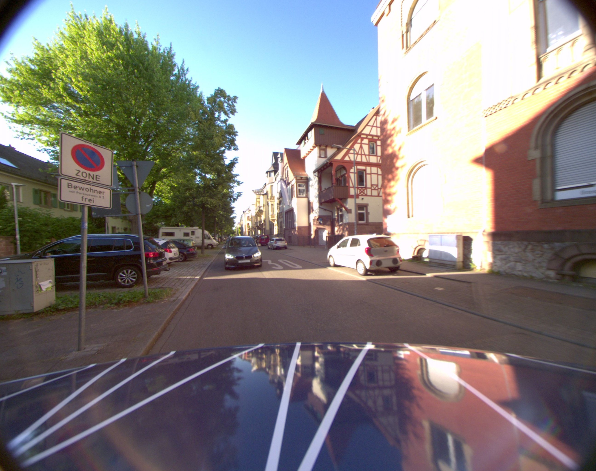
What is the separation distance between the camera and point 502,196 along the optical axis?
6462 mm

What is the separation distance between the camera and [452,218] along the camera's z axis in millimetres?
8151

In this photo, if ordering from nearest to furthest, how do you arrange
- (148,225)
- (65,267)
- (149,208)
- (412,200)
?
(149,208) < (65,267) < (412,200) < (148,225)

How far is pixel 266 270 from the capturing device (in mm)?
10088

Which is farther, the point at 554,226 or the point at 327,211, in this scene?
the point at 327,211

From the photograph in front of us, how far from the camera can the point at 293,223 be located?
96.4 ft

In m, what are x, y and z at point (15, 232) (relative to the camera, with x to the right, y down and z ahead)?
(-16.47, -0.29, 12.13)

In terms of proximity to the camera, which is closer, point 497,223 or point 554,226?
point 554,226

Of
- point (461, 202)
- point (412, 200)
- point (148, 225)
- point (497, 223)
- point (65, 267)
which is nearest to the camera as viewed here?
point (65, 267)

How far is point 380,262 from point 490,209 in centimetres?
381

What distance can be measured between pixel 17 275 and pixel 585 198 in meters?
12.5

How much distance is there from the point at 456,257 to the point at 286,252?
1469cm

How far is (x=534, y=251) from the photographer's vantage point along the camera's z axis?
5.77m

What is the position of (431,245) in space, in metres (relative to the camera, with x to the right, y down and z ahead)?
(5.30, 0.32, 8.38)

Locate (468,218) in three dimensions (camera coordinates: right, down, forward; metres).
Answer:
(6.13, -0.69, 7.59)

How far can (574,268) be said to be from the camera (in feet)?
16.9

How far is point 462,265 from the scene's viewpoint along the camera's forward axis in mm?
7476

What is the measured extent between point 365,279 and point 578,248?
5.16m

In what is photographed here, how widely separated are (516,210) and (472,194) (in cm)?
148

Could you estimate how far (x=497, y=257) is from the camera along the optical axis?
6.57 m

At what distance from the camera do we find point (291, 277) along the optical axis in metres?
8.30

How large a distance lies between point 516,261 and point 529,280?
0.56m

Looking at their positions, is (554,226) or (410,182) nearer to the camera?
(554,226)
